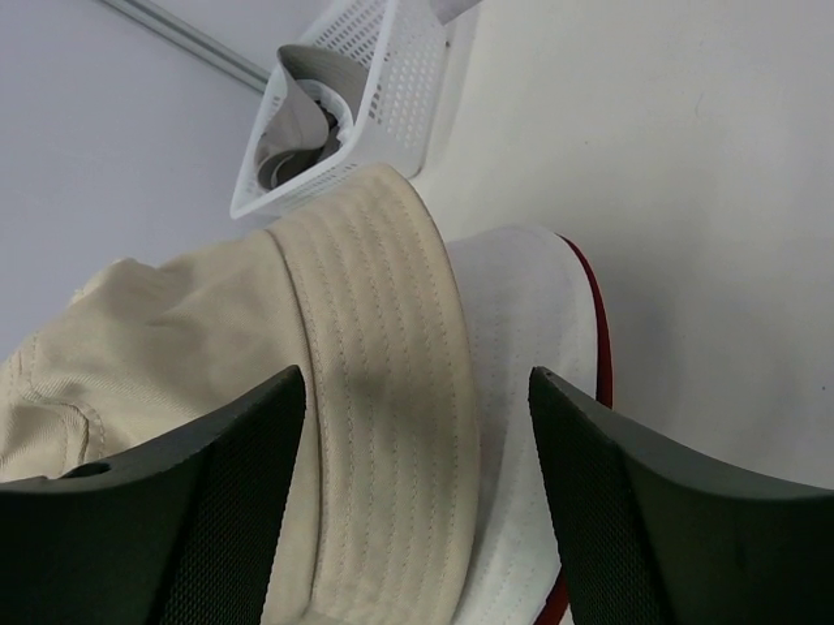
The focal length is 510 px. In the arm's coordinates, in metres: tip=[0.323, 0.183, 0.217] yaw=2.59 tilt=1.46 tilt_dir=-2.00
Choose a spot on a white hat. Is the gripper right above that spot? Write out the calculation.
White hat: pixel (521, 339)
Spot straight below the gripper: (440, 380)
Error right in the picture ~ 0.008 m
Error up in the picture ~ 0.021 m
Picture right, in the arm's axes = (cos(yaw), sin(yaw)) = (cos(2.59), sin(2.59)) = (-0.852, 0.524)
Picture up, in the arm's axes = (-sin(yaw), cos(yaw)) = (-0.524, -0.852)
Move = error right * picture right + error up * picture up = 0.008 * (-0.852, 0.524) + 0.021 * (-0.524, -0.852) = (-0.018, -0.014) m
New position = tip + move = (0.323, 0.183) + (-0.018, -0.014) = (0.305, 0.169) m
Distance to move = sqrt((-0.018)**2 + (-0.014)**2) = 0.023 m
Lined up (within 0.02 m)? 0.023 >= 0.02, so no
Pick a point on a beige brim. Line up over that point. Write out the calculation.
Beige brim: pixel (372, 378)
Spot straight below the gripper: (440, 380)
Error right in the picture ~ -0.012 m
Error up in the picture ~ 0.001 m
Picture right, in the arm's axes = (cos(yaw), sin(yaw)) = (cos(2.59), sin(2.59)) = (-0.852, 0.524)
Picture up, in the arm's axes = (-sin(yaw), cos(yaw)) = (-0.524, -0.852)
Move = error right * picture right + error up * picture up = -0.012 * (-0.852, 0.524) + 0.001 * (-0.524, -0.852) = (0.010, -0.007) m
New position = tip + move = (0.323, 0.183) + (0.010, -0.007) = (0.333, 0.176) m
Distance to move = sqrt(0.010**2 + (-0.007)**2) = 0.012 m
Lined up already (within 0.02 m)? 0.012 < 0.02, so yes
